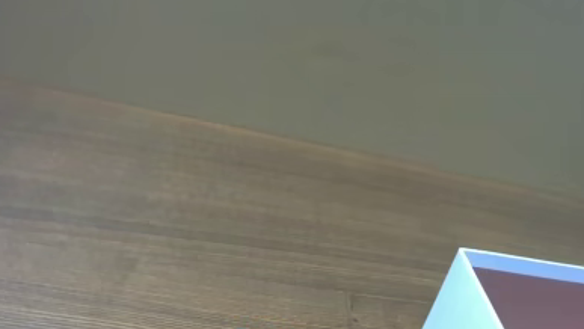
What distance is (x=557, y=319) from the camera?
32.2 cm

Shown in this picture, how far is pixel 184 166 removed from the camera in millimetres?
511

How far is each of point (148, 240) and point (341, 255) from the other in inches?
6.28

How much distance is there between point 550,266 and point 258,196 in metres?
0.275

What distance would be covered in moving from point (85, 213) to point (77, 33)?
0.261 m

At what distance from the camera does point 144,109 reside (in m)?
0.614

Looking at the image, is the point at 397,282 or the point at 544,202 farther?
the point at 544,202

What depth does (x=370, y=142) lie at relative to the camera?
0.625m

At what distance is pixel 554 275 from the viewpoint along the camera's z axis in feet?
1.002

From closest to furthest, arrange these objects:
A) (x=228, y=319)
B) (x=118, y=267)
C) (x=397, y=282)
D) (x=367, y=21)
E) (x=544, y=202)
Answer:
(x=228, y=319)
(x=118, y=267)
(x=397, y=282)
(x=367, y=21)
(x=544, y=202)

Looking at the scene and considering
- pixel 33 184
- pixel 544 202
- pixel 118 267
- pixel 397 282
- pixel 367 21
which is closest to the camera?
pixel 118 267

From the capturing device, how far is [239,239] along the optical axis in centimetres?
41.7

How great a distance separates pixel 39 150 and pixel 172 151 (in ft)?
0.395

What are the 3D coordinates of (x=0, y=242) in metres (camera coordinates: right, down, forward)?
(-0.203, 0.055, 0.362)

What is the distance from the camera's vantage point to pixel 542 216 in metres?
0.573

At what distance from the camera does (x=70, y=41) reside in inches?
23.11

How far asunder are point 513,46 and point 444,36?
0.276 feet

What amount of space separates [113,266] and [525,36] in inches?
19.52

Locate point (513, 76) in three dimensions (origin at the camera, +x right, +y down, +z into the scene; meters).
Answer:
(0.268, -0.107, 0.576)

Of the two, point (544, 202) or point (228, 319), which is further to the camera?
point (544, 202)

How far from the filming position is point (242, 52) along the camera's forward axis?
1.906ft

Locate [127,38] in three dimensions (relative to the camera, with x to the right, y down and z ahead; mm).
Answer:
(-182, -140, 581)

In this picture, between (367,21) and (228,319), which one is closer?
(228,319)
